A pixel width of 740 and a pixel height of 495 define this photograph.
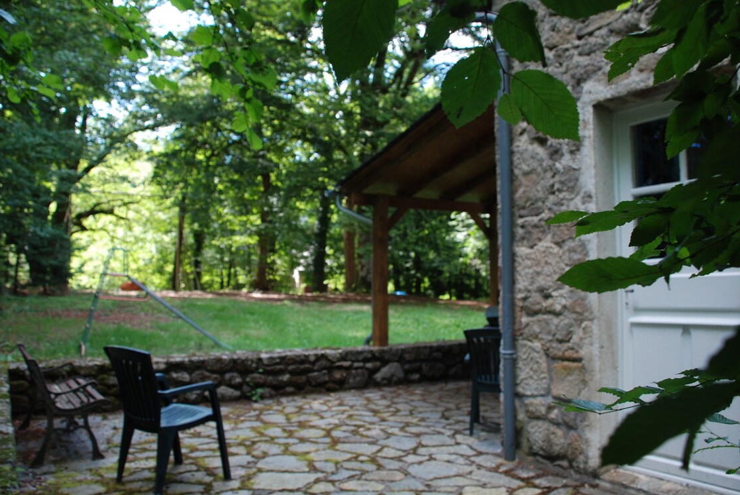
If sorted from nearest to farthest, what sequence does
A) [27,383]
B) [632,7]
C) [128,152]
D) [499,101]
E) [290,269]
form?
1. [499,101]
2. [632,7]
3. [27,383]
4. [128,152]
5. [290,269]

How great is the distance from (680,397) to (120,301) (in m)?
13.7

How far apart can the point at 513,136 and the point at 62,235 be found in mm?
8307

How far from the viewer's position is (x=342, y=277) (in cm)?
2038

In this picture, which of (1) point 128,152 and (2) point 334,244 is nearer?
(1) point 128,152

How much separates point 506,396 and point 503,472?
0.48 meters

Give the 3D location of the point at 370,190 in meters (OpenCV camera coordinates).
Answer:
(0.01, -0.63, 6.15)

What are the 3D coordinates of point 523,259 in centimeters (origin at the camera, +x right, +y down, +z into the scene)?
(101, 8, 367)

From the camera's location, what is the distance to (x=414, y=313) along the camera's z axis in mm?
12561

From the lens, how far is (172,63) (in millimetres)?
13650

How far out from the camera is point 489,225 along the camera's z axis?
7.37 meters

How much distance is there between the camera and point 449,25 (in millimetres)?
562

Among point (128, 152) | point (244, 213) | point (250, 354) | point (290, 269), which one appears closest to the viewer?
point (250, 354)

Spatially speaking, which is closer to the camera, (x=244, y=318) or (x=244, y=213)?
(x=244, y=318)

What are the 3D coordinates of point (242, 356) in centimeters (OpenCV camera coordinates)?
(-134, 115, 588)

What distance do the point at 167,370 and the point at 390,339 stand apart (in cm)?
427

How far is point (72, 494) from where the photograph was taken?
3253 mm

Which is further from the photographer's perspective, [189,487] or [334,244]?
[334,244]

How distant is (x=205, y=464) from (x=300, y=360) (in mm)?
2321

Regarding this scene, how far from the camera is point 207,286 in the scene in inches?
900

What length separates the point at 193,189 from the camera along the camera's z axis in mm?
14622

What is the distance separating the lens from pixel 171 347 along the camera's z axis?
7.58m

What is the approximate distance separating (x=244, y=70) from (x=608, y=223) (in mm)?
2411
